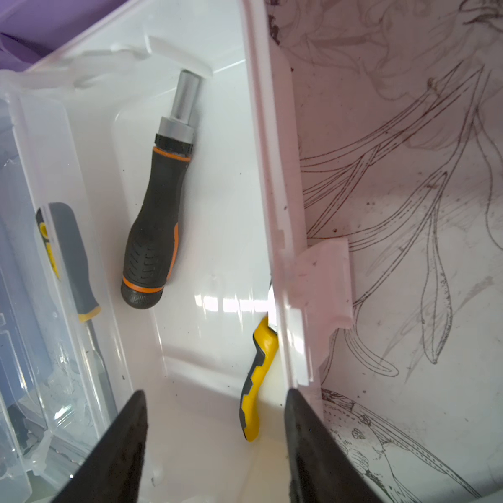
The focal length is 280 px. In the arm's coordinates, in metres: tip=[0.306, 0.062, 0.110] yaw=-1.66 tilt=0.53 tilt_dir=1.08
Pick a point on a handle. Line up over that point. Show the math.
Handle: at (265, 338)
Where the gripper would land: (293, 292)
Offset right in the picture ~ -0.011 m
Offset up in the picture ~ -0.024 m
Picture right, in the arm's axes = (cos(yaw), sin(yaw)) = (cos(-1.66), sin(-1.66)) = (-0.089, -0.996)
Picture up, in the arm's axes = (-sin(yaw), cos(yaw)) = (0.996, -0.089)
Move = offset right * picture right + offset up * picture up = -0.011 * (-0.089, -0.996) + (-0.024) * (0.996, -0.089) = (-0.023, 0.013) m
New position = tip + move = (0.306, 0.062) + (-0.023, 0.013) = (0.283, 0.075) m
Length of the move = sqrt((-0.023)**2 + 0.013**2) = 0.026 m
Lined up before the move (within 0.02 m)? 0.026 >= 0.02, so no
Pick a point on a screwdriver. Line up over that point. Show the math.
Screwdriver: at (153, 239)
Where the gripper would land: (293, 292)
Offset right in the picture ~ -0.084 m
Offset up in the picture ~ 0.030 m
Picture right, in the arm's axes = (cos(yaw), sin(yaw)) = (cos(-1.66), sin(-1.66)) = (-0.089, -0.996)
Picture up, in the arm's axes = (-sin(yaw), cos(yaw)) = (0.996, -0.089)
Move = offset right * picture right + offset up * picture up = -0.084 * (-0.089, -0.996) + 0.030 * (0.996, -0.089) = (0.037, 0.081) m
New position = tip + move = (0.306, 0.062) + (0.037, 0.081) = (0.343, 0.143) m
Length of the move = sqrt(0.037**2 + 0.081**2) = 0.089 m
Lined up before the move (within 0.02 m)? 0.089 >= 0.02, so no
